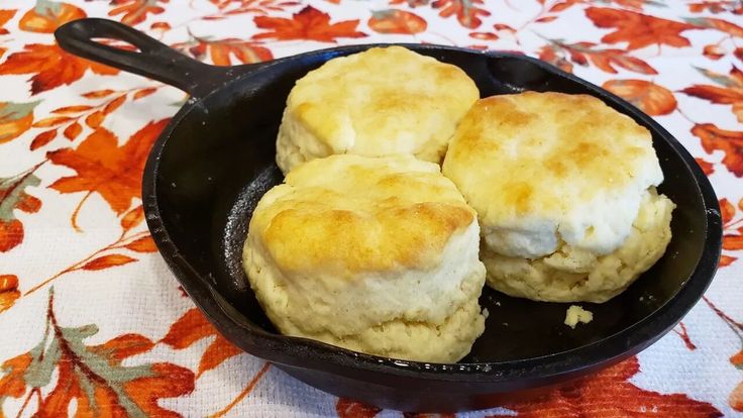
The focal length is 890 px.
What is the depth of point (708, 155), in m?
0.40
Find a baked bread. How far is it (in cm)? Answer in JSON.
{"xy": [368, 257], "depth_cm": 25.6}
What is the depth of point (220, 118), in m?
0.35
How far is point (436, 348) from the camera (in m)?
0.27
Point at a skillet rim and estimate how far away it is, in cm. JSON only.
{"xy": [437, 371], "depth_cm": 23.9}
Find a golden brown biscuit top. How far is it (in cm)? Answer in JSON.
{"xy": [360, 215], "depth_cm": 27.1}
